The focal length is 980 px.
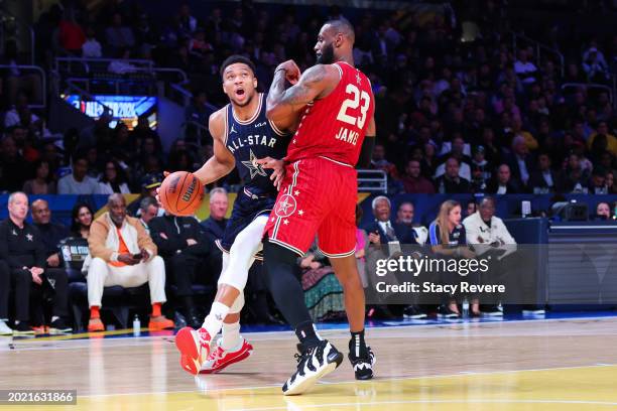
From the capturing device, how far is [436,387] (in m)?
5.16

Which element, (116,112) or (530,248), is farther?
(116,112)

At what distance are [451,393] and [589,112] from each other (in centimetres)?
1334

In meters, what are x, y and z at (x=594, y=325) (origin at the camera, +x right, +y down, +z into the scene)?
(2.73, 1.15, 9.34)

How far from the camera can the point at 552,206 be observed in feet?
38.6

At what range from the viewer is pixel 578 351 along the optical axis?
7.01 meters

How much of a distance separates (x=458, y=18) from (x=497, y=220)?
433 inches

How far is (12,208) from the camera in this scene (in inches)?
377

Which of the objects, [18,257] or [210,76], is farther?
[210,76]

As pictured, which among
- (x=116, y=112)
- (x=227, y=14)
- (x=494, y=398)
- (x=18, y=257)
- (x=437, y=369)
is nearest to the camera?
(x=494, y=398)

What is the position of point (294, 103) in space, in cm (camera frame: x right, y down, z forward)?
(-7, -54, 514)

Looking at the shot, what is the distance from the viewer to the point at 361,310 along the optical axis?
5730 mm

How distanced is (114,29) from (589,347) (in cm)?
1125

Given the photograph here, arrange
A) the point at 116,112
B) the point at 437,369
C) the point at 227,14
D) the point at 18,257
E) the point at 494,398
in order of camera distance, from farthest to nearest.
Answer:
1. the point at 227,14
2. the point at 116,112
3. the point at 18,257
4. the point at 437,369
5. the point at 494,398

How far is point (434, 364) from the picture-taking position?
20.6ft

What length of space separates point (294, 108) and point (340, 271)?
1.05m

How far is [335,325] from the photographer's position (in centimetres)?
979

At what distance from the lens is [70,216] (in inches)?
407

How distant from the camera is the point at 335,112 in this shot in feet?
17.4

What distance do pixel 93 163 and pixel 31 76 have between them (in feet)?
11.0

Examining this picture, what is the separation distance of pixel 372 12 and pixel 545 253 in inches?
437

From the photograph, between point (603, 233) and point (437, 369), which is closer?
point (437, 369)

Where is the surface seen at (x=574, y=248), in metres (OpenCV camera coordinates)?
(3.04, 0.49, 11.18)
